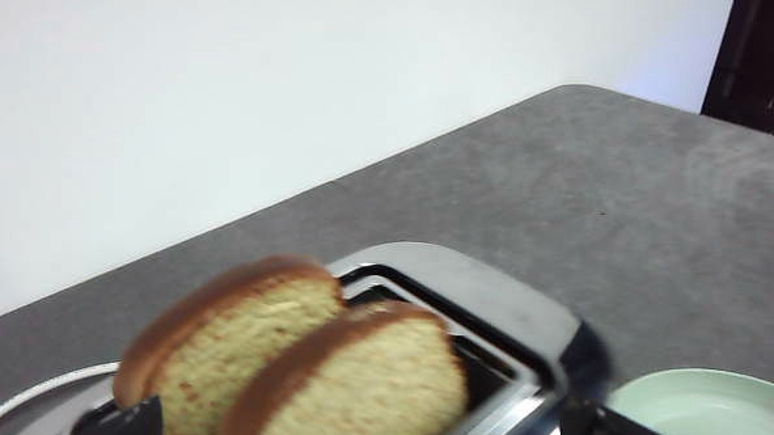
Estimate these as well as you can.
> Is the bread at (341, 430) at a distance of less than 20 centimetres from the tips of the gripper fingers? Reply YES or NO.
YES
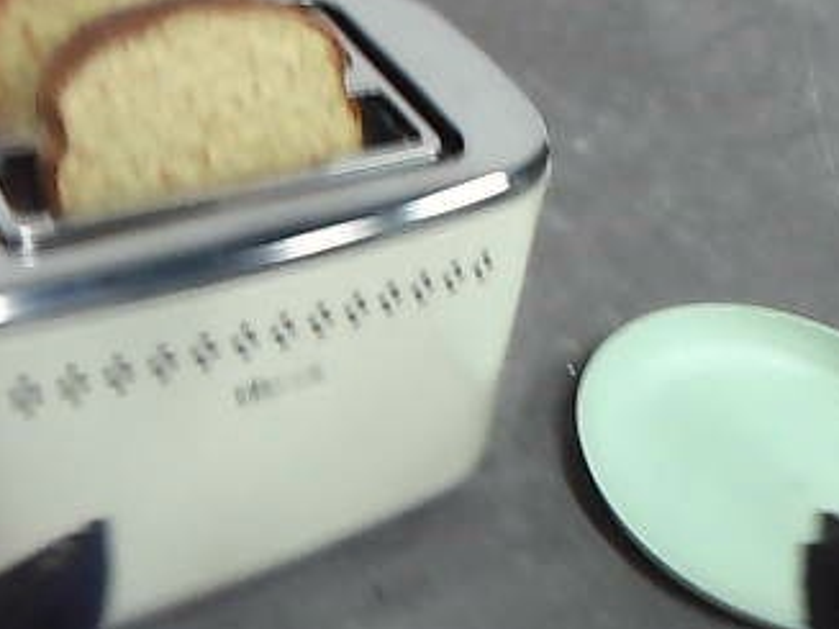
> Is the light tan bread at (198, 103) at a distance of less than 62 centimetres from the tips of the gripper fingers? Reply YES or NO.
YES
